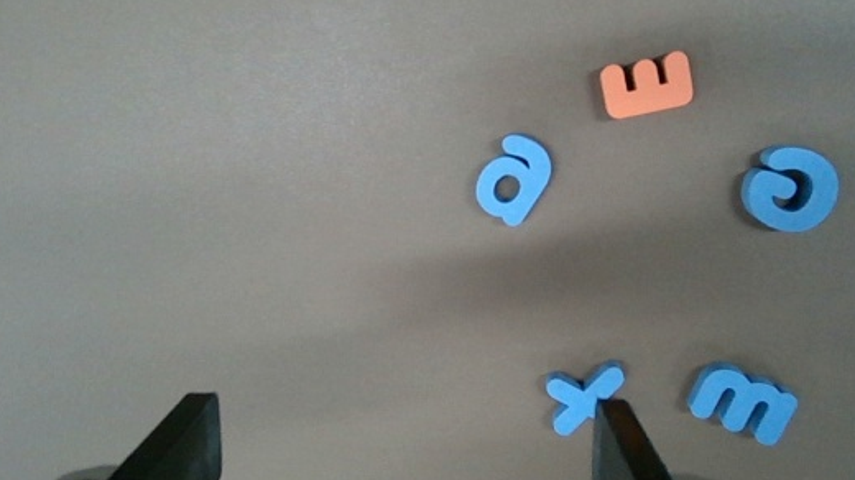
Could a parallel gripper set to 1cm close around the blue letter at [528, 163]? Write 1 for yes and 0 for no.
0
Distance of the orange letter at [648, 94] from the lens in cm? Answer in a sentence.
The depth of the orange letter at [648, 94] is 23.9cm.
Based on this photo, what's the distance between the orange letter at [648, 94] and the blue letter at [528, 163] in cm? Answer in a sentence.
Measured in 3D, the distance from the orange letter at [648, 94] to the blue letter at [528, 163] is 5.2cm.
